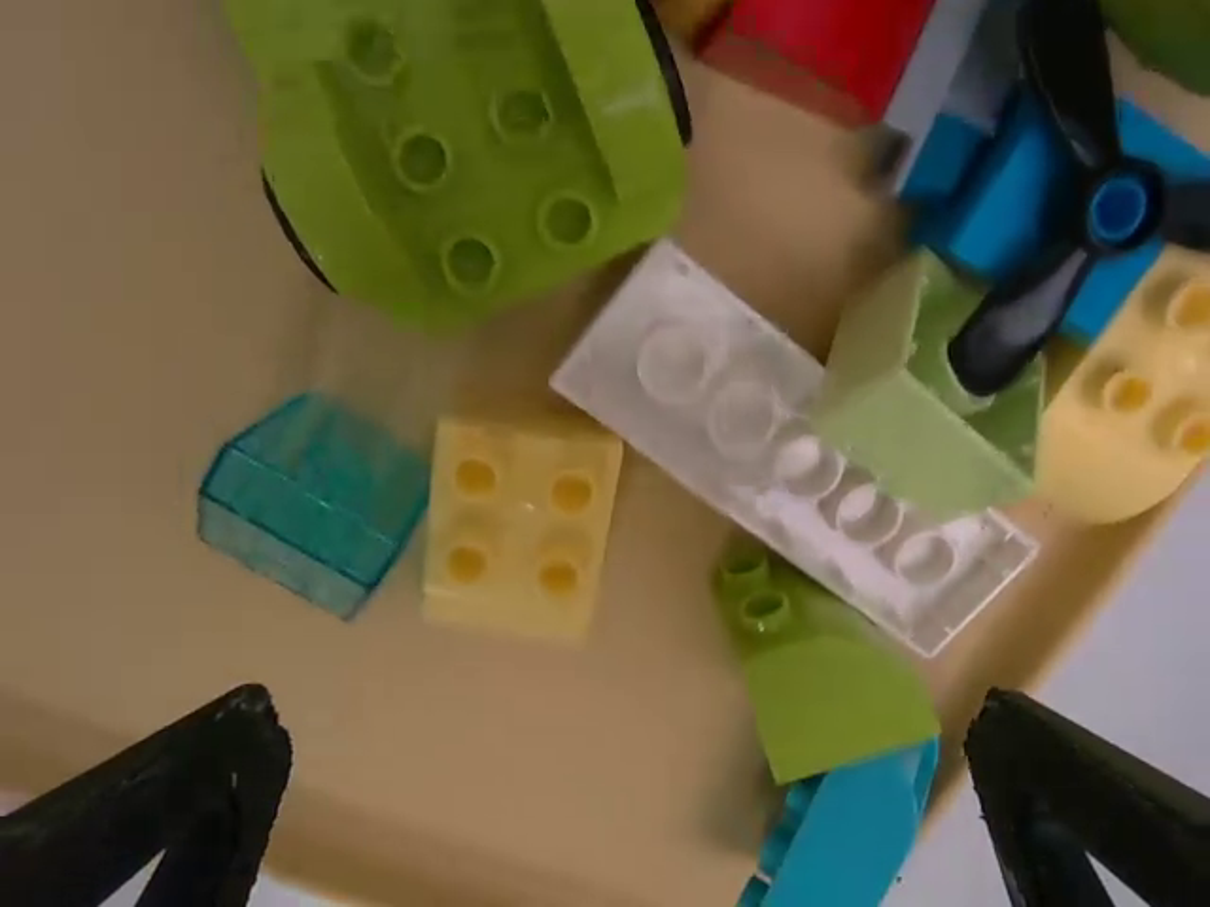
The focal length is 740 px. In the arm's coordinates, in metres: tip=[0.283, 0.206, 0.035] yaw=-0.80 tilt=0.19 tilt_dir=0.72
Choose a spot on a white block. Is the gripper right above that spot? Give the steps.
White block: at (677, 367)
Spot straight below the gripper: (620, 544)
Offset right in the picture ≈ 0.010 m
Offset up in the picture ≈ 0.039 m
Picture right, in the arm's axes = (cos(yaw), sin(yaw)) = (cos(-0.80), sin(-0.80)) = (0.697, -0.717)
Picture up, in the arm's axes = (-sin(yaw), cos(yaw)) = (0.717, 0.697)
Move = offset right · picture right + offset up · picture up = 0.010 · (0.697, -0.717) + 0.039 · (0.717, 0.697) = (0.035, 0.020) m
New position = tip + move = (0.283, 0.206) + (0.035, 0.020) = (0.318, 0.226) m
Distance to move = √(0.035² + 0.020²) = 0.040 m
Lined up (within 0.02 m)? 0.040 ≥ 0.02, so no
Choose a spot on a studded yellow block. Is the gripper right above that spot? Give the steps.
Studded yellow block: at (522, 492)
Spot straight below the gripper: (620, 544)
Offset right in the picture ≈ -0.017 m
Offset up in the picture ≈ 0.018 m
Picture right, in the arm's axes = (cos(yaw), sin(yaw)) = (cos(-0.80), sin(-0.80)) = (0.697, -0.717)
Picture up, in the arm's axes = (-sin(yaw), cos(yaw)) = (0.717, 0.697)
Move = offset right · picture right + offset up · picture up = -0.017 · (0.697, -0.717) + 0.018 · (0.717, 0.697) = (0.001, 0.025) m
New position = tip + move = (0.283, 0.206) + (0.001, 0.025) = (0.284, 0.231) m
Distance to move = √(0.001² + 0.025²) = 0.025 m
Lined up (within 0.02 m)? 0.025 ≥ 0.02, so no
